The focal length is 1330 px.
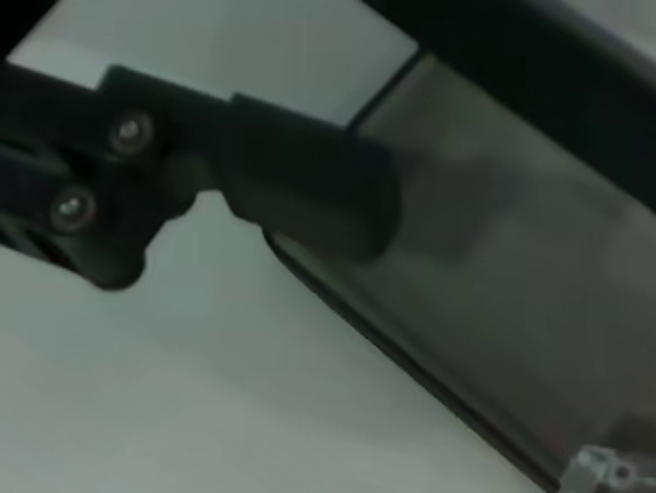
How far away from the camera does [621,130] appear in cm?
22.7

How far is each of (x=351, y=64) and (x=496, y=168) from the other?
46 millimetres

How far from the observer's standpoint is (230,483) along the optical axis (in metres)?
0.293

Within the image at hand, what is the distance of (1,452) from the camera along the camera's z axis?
0.994 ft

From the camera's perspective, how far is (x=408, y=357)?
29.0 centimetres

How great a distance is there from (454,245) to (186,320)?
0.210 ft

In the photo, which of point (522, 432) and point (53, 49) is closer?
point (522, 432)

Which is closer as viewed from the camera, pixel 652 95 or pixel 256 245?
pixel 652 95

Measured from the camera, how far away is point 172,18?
33.3 centimetres

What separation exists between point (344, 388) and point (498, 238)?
0.154 ft

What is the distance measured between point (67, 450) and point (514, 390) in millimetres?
101

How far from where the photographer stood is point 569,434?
0.911 feet

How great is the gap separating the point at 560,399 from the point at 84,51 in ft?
0.479

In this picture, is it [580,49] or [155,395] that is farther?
[155,395]

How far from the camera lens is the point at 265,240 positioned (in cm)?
30.9

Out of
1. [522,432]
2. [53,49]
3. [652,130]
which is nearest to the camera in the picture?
[652,130]

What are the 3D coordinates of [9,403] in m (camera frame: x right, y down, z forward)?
(-0.074, 0.037, 0.307)

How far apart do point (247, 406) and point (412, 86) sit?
8.2cm

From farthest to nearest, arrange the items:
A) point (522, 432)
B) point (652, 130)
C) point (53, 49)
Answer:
point (53, 49)
point (522, 432)
point (652, 130)

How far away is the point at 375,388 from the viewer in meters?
0.295

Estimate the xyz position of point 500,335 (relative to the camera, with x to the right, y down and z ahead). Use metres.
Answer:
(0.037, 0.019, 0.286)

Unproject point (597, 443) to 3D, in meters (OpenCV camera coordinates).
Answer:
(0.055, 0.040, 0.277)

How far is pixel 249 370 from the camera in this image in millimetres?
300
